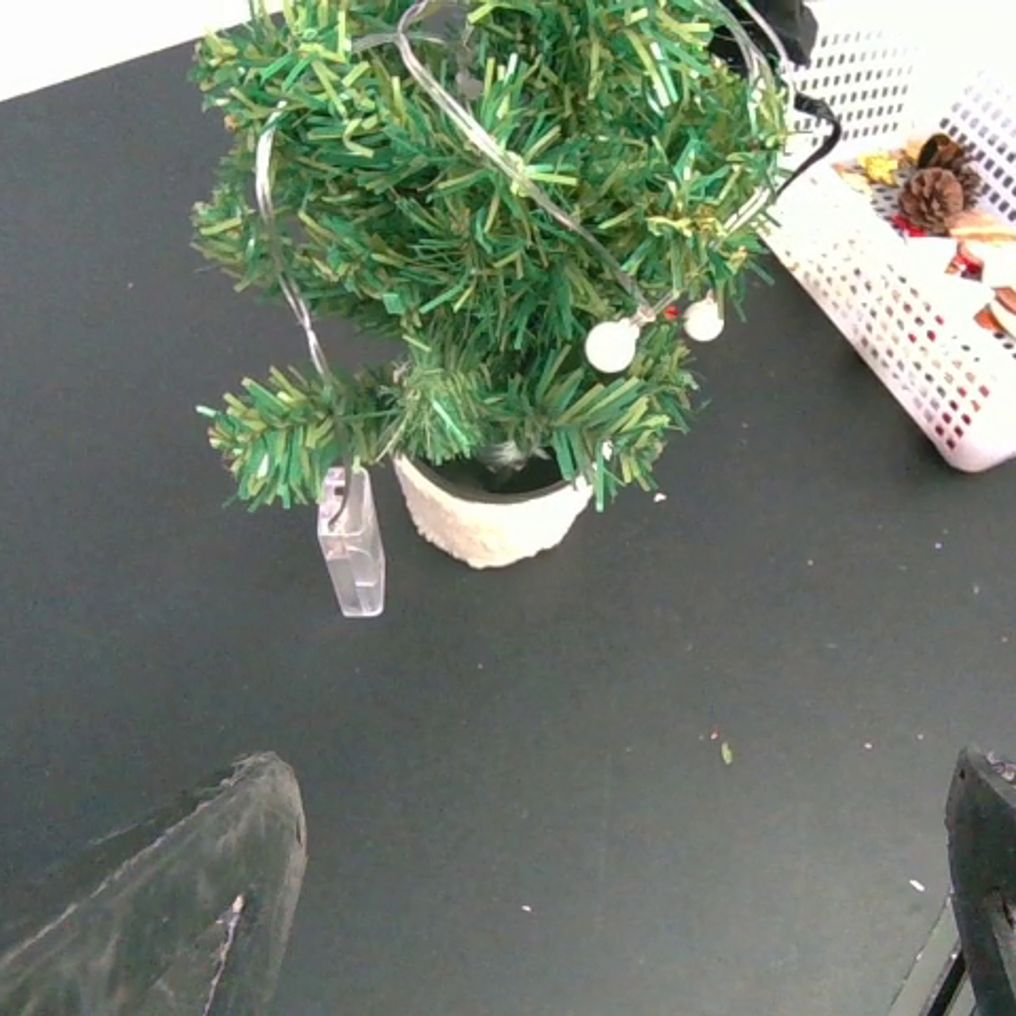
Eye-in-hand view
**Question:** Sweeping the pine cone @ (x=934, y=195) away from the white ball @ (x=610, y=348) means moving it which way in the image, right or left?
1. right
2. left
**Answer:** 1

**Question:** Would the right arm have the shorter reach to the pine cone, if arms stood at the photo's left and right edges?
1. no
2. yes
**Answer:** 2

